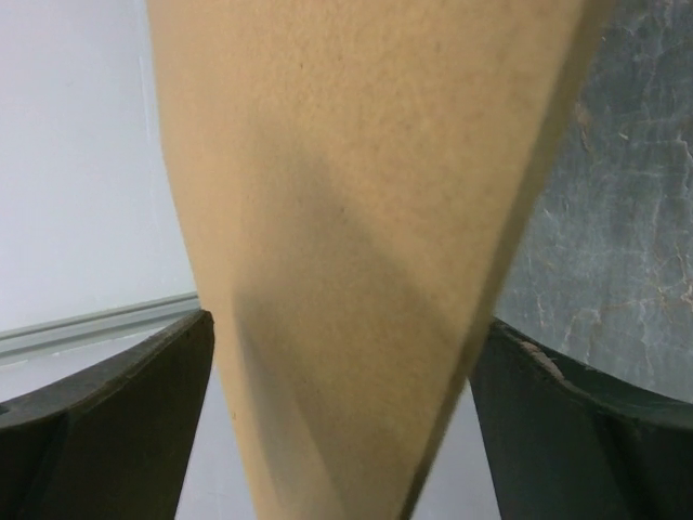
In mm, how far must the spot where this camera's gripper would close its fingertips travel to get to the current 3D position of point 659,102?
295

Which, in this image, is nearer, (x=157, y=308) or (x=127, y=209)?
(x=127, y=209)

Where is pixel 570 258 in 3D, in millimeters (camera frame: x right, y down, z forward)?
(185, -1, 387)

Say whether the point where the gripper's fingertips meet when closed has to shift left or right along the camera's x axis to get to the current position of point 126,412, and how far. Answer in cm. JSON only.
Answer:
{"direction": "left", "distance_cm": 3.9}

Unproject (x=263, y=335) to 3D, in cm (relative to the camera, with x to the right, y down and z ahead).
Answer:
(-2.4, 2.2, 13.8)

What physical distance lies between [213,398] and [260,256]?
451 millimetres

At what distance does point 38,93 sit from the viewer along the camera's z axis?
0.499 m

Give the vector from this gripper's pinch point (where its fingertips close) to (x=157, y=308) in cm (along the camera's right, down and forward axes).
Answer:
(-26.4, 4.9, 50.7)

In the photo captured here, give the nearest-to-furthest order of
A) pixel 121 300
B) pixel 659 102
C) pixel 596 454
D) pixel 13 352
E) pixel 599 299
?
pixel 596 454 → pixel 659 102 → pixel 599 299 → pixel 13 352 → pixel 121 300

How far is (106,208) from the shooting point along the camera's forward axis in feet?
1.914

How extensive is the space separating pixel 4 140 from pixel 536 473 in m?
0.602

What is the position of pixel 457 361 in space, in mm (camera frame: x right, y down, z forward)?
(17, 15, 70)

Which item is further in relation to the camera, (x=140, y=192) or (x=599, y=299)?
(x=140, y=192)

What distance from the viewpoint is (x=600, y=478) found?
0.072 m

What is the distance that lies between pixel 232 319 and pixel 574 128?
12.59 inches

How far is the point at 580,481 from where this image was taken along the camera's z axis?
78 mm

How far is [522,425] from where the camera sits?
102 mm

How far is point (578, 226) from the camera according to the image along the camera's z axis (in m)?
0.377

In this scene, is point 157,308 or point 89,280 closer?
point 89,280

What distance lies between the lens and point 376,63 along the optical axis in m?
0.074

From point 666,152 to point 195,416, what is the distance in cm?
33.7

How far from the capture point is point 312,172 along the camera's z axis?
0.098 metres

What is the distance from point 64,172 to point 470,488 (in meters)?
0.565

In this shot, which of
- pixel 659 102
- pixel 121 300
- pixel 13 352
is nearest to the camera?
pixel 659 102

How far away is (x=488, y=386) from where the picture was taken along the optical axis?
4.89 inches

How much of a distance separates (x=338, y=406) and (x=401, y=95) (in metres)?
0.066

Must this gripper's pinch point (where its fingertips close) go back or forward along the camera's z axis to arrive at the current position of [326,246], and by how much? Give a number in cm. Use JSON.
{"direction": "back", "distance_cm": 5.2}
